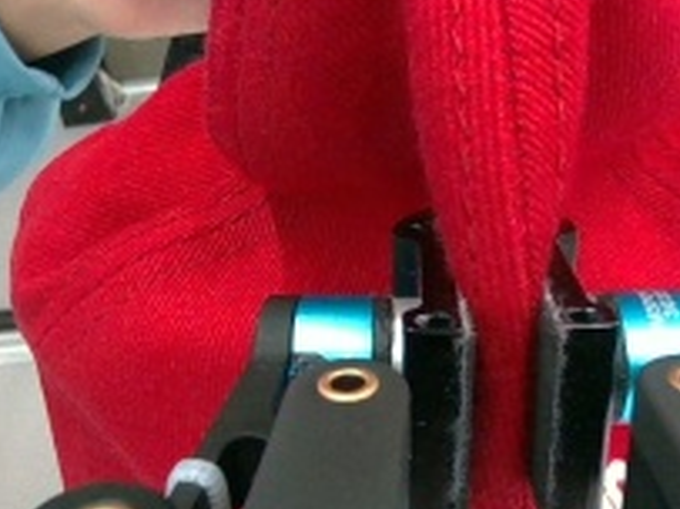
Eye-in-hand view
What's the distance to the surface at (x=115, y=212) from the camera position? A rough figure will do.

Estimated at 13 centimetres.

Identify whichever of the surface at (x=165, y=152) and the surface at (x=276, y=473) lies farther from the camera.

The surface at (x=165, y=152) sits farther back.

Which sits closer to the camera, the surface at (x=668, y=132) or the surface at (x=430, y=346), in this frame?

Going with the surface at (x=430, y=346).

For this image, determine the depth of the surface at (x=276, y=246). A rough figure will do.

Looks like 12 centimetres.

